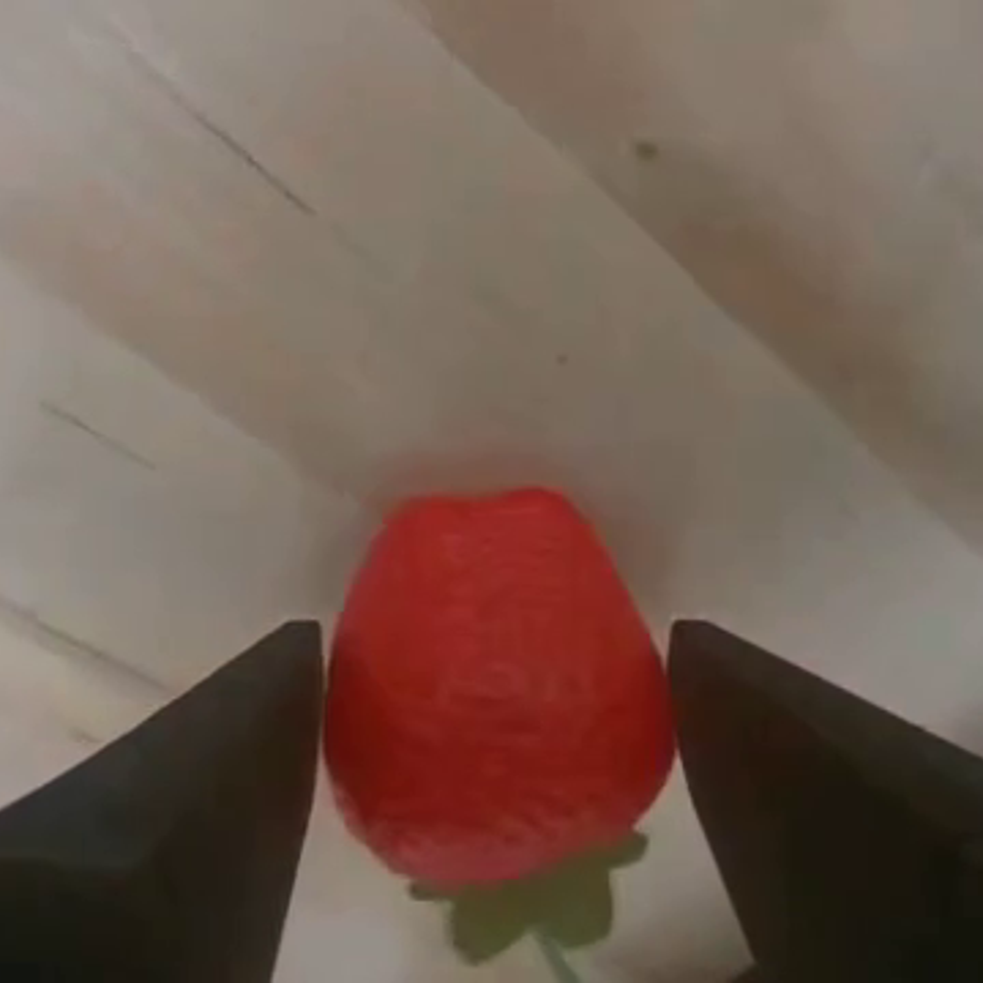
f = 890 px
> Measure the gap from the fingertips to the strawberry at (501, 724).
About 0.7 inches.
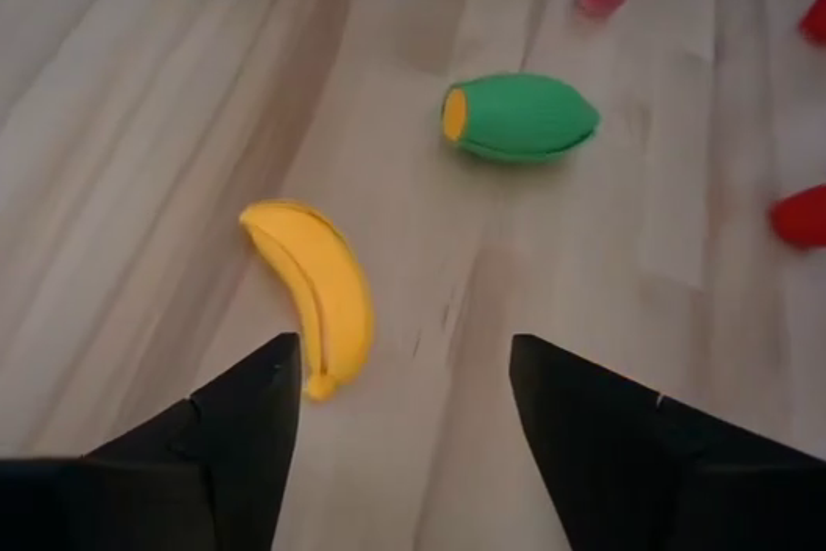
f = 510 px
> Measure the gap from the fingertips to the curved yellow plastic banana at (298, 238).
About 5.1 inches.
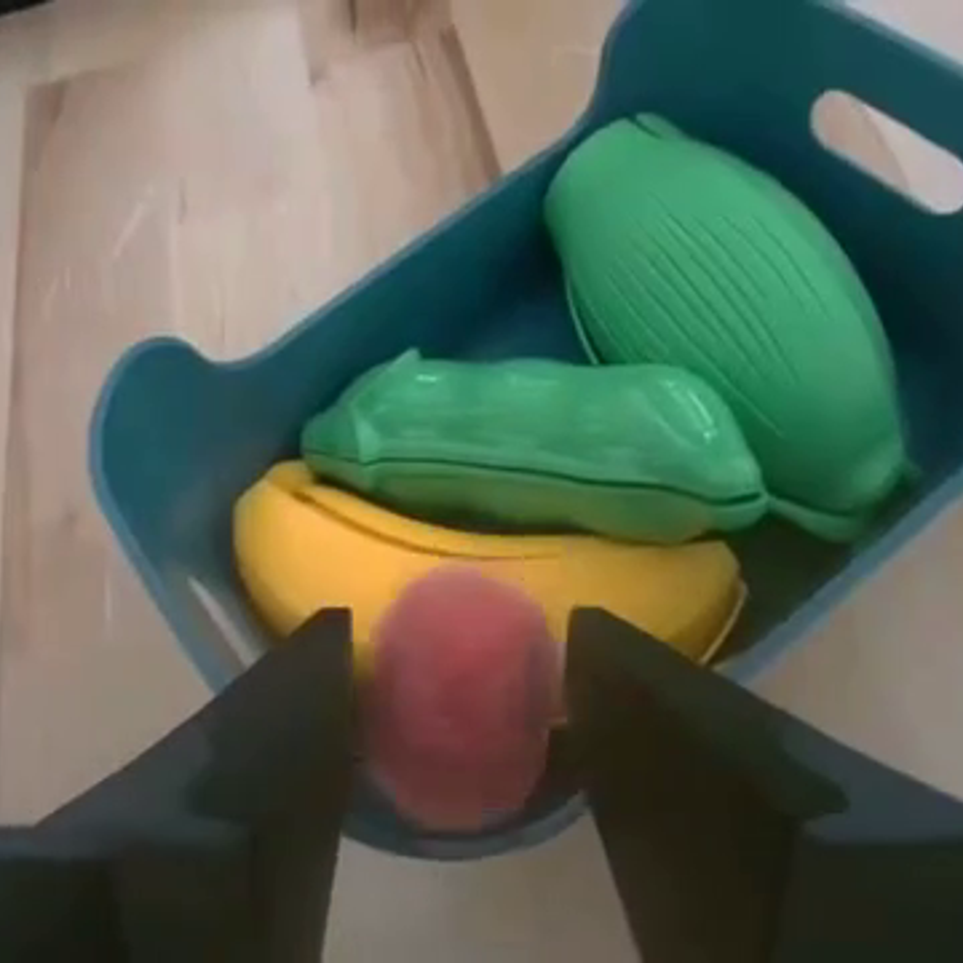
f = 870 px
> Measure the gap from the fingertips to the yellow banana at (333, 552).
About 1.7 inches.
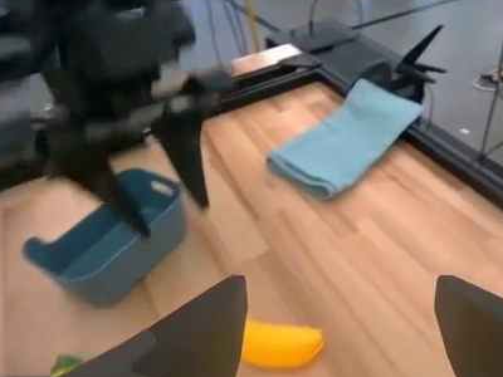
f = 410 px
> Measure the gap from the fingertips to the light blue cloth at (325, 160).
About 17.4 inches.
